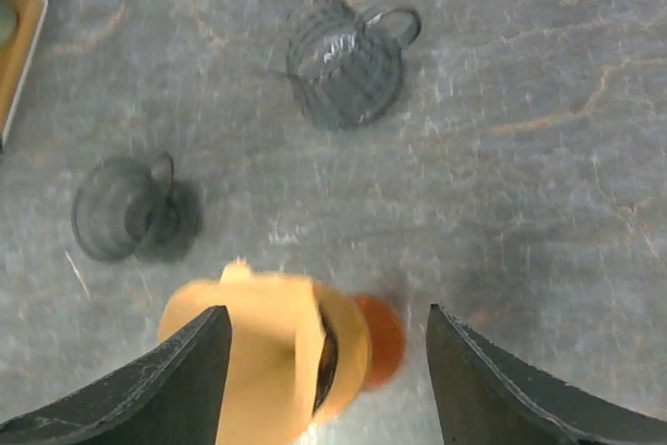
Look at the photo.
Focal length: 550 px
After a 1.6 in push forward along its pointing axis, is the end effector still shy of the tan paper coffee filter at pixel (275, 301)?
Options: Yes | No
Yes

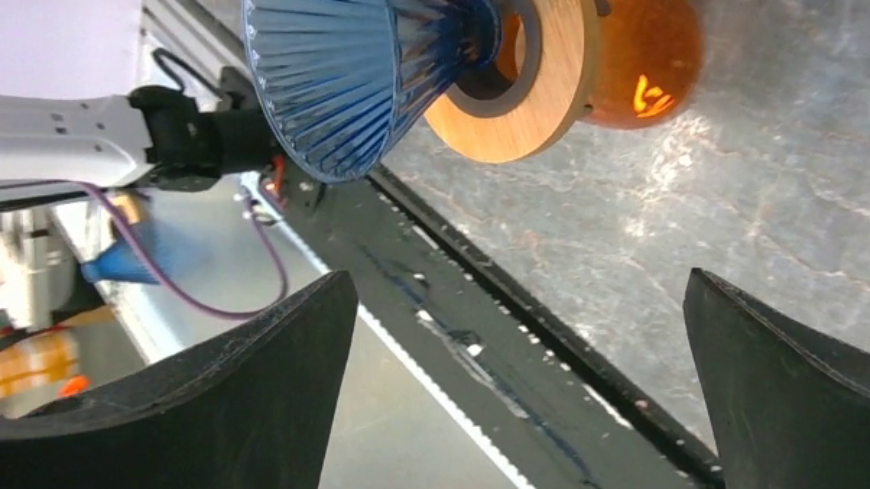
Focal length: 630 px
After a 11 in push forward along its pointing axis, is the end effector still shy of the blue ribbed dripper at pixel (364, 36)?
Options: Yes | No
No

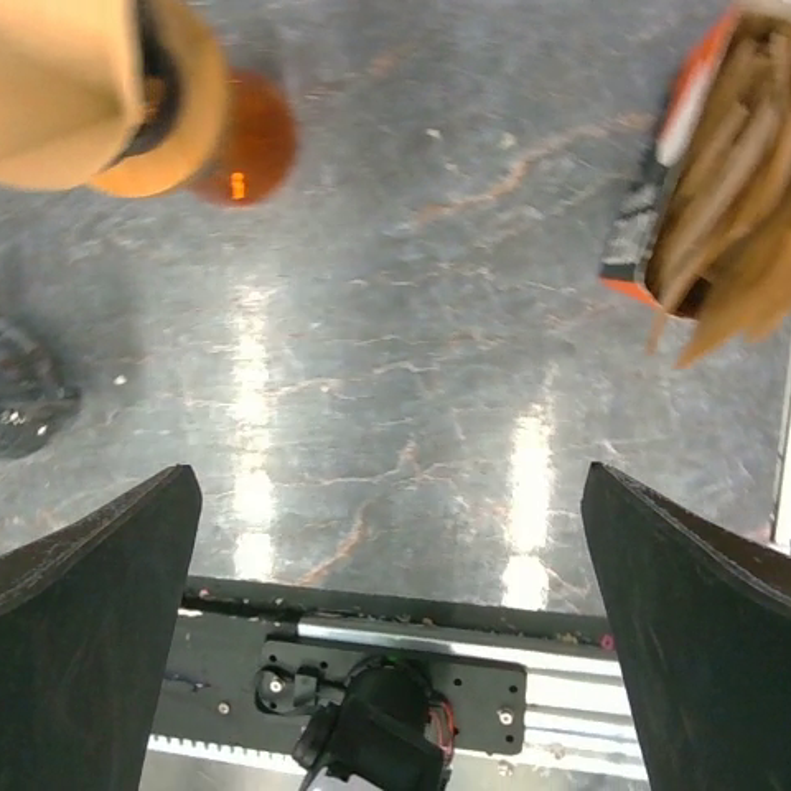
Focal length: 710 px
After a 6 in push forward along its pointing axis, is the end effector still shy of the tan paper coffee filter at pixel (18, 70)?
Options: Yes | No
Yes

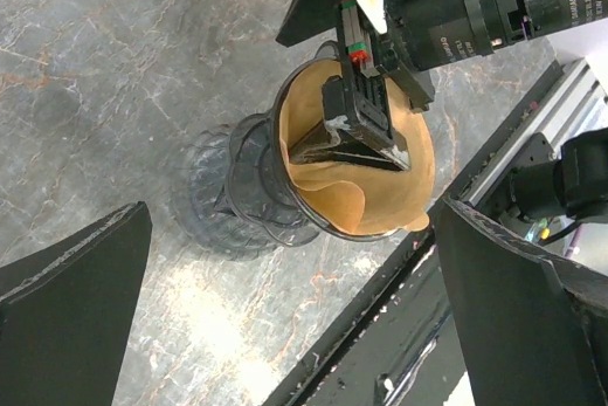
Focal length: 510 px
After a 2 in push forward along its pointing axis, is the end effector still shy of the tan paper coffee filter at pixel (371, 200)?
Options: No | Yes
Yes

